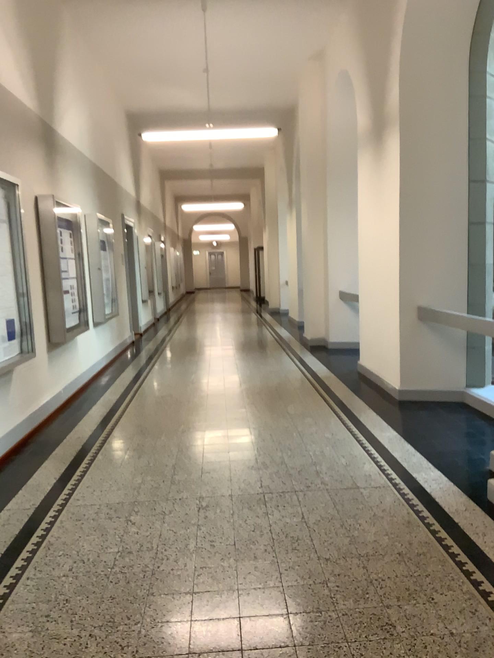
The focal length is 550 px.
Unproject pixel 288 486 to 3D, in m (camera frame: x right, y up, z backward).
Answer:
(0.26, -1.02, -3.53)

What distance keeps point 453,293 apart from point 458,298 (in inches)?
2.5

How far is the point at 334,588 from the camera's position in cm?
241

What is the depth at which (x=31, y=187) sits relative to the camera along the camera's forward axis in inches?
185

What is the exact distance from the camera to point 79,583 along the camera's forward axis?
253 cm

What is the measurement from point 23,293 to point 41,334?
45 cm

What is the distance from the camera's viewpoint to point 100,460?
13.6 ft

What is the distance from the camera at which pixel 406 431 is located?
444cm

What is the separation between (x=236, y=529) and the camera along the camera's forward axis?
2982 mm

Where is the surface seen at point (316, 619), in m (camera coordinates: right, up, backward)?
(0.28, -1.18, -2.22)

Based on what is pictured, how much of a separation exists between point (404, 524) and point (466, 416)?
6.78ft

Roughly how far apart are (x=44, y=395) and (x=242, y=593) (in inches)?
124

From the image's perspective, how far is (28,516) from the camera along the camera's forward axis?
10.6 ft

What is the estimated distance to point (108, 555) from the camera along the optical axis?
109 inches

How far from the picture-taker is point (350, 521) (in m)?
3.02

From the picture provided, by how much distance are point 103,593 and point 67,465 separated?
1.76m

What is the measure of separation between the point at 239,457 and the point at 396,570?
1.72 metres

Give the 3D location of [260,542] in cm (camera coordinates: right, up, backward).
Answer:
(6, -111, -284)
